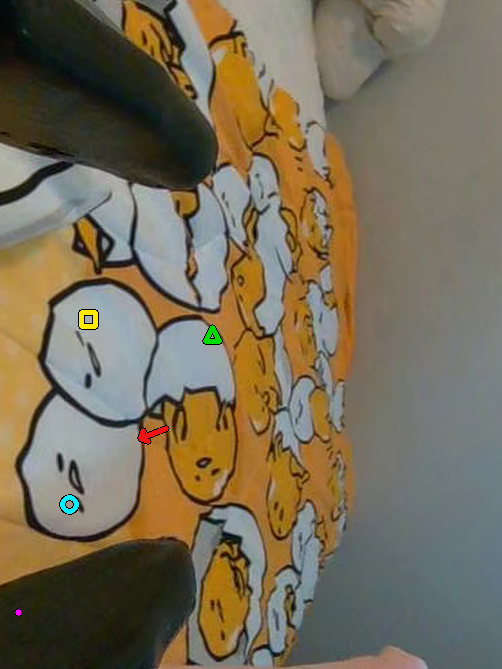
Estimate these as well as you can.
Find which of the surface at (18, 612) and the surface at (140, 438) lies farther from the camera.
the surface at (140, 438)
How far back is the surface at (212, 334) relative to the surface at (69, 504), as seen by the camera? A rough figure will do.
about 22 cm
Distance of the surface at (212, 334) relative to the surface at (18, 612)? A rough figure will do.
about 48 cm
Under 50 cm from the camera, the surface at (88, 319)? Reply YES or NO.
YES
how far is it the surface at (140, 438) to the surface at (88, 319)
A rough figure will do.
about 11 cm
